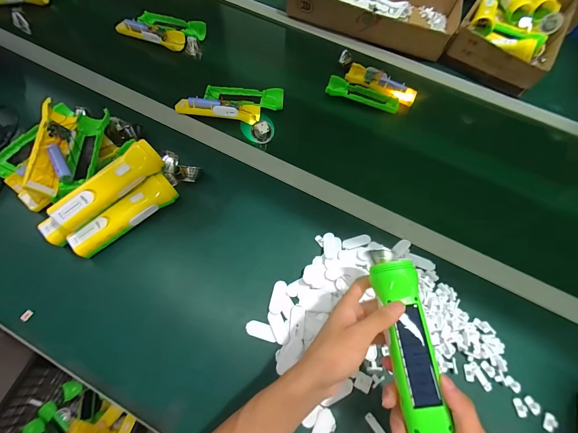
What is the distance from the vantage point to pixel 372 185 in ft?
3.266

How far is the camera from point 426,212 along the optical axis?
93.5 centimetres

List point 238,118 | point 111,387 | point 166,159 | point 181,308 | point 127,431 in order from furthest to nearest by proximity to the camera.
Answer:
point 127,431, point 238,118, point 166,159, point 181,308, point 111,387

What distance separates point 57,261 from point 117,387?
0.207 metres

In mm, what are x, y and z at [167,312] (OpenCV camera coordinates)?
(-180, 143, 412)

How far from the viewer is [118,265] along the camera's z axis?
0.442m

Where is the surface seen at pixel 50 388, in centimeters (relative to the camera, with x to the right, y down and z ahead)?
(-83.2, 60.1, 97.2)

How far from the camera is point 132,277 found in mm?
440

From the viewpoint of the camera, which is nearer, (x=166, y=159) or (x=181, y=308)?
(x=181, y=308)

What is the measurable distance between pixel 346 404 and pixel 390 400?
11.1 cm

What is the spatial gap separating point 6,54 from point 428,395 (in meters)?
1.023

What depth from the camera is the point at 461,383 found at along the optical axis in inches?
15.21

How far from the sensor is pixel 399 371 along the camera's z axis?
281 millimetres

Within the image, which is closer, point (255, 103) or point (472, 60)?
point (255, 103)

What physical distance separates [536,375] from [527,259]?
1.539ft

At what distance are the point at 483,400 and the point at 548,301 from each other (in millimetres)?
193

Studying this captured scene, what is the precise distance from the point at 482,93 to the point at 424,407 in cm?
73.1

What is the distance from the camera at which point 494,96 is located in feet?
2.225

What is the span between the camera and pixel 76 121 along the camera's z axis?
48.6 centimetres

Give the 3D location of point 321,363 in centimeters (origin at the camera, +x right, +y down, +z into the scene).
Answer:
(3.1, 14.2, 26.9)

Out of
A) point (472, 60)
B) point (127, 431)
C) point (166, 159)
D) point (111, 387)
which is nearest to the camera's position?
point (111, 387)

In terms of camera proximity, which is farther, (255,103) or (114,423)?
(114,423)

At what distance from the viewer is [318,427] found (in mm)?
353
